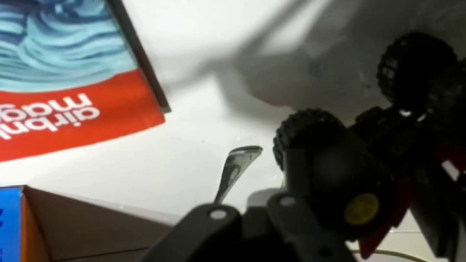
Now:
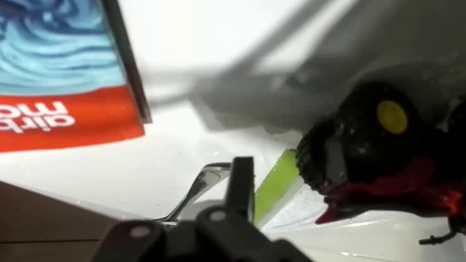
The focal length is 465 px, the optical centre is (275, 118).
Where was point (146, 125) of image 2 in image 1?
[166, 114]
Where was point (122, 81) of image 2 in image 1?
[133, 66]
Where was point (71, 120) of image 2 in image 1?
[96, 112]
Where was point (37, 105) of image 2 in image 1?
[64, 100]
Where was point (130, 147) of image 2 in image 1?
[156, 139]
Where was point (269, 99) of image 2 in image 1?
[272, 71]
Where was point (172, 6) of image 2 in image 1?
out of view
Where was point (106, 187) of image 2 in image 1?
[144, 187]
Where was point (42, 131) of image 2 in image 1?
[73, 127]
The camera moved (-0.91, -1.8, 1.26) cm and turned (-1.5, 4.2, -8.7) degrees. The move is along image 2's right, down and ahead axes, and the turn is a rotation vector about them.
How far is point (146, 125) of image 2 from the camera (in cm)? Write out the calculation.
Match in image 1: (166, 114)
Lens distortion: small
With the camera's turn undone = (166, 114) rotated by (1.5, -4.2, 8.7) degrees = (132, 82)
Parallax in y = 82 − 125 = -43 px
Pixels from centre = 82 − 118 = -36 px
Depth = (focal length × move down − pixels from centre × move ahead) ÷ parallax = (465 × (-1.8) − (-36) × 1.26) ÷ (-43) = (-837 − (-45.36)) ÷ (-43) = -791.64 ÷ (-43) = 18.4 cm
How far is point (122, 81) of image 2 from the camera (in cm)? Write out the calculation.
Match in image 1: (133, 66)
Lens distortion: small
With the camera's turn undone = (133, 66) rotated by (1.5, -4.2, 8.7) degrees = (105, 28)
Parallax in y = 28 − 81 = -53 px
Pixels from centre = 28 − 118 = -90 px
Depth = (focal length × move down − pixels from centre × move ahead) ÷ parallax = (465 × (-1.8) − (-90) × 1.26) ÷ (-53) = (-837 − (-113.4)) ÷ (-53) = -723.6 ÷ (-53) = 13.7 cm
